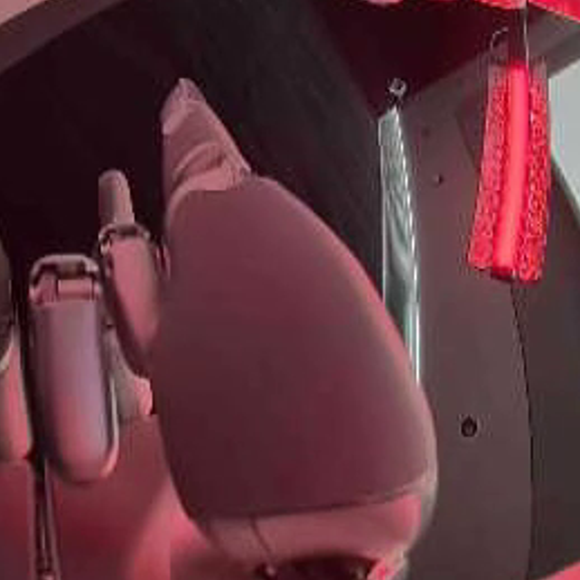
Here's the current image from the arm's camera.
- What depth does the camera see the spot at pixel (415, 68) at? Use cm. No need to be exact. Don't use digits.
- two hundred forty-four centimetres
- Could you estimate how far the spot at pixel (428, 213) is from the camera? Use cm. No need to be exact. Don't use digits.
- one hundred ninety centimetres
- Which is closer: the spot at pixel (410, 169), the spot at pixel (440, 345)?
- the spot at pixel (440, 345)
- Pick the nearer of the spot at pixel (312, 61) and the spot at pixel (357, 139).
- the spot at pixel (312, 61)
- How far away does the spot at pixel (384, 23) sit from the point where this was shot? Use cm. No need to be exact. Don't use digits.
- two hundred twenty-eight centimetres
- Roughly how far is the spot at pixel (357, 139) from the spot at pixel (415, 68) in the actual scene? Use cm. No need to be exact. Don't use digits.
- one hundred seven centimetres
